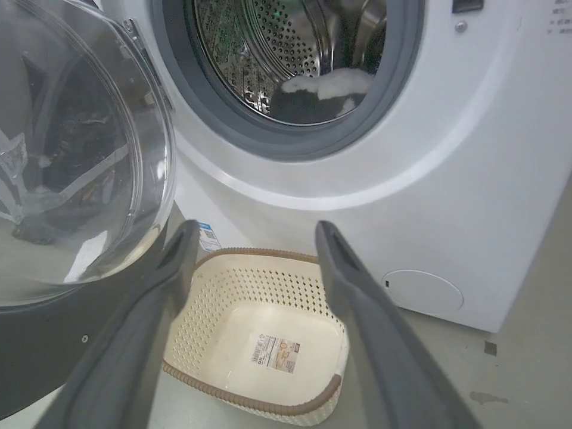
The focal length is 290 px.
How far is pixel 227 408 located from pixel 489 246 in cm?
46.2

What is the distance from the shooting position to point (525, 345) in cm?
48.4

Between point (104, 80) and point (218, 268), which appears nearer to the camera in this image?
point (104, 80)

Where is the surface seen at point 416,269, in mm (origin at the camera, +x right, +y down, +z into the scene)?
(188, 80, 454)

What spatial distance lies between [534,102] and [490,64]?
0.156ft

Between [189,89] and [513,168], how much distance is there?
1.357ft

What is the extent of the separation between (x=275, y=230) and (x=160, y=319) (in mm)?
473

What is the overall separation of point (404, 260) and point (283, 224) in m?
0.197

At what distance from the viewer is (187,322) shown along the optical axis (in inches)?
20.19

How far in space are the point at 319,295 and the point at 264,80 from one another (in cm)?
41.8

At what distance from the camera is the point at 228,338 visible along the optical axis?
0.576 metres

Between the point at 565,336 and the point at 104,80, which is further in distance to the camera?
the point at 565,336

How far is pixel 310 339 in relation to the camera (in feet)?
1.795

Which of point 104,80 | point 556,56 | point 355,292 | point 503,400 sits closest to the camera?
point 355,292

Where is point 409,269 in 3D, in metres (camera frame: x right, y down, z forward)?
(0.181, 0.081, 0.461)

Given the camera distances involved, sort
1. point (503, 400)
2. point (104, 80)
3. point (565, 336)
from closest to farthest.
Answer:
point (104, 80), point (503, 400), point (565, 336)

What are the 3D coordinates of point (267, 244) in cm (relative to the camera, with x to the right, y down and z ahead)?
(-3.8, 6.0, 58.7)

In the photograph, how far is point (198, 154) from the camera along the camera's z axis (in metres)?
0.513

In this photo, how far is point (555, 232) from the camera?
0.617 m

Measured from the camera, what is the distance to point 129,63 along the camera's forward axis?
1.297 ft

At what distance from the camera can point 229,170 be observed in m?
0.512

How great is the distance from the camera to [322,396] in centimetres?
34.5

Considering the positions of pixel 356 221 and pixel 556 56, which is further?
pixel 356 221
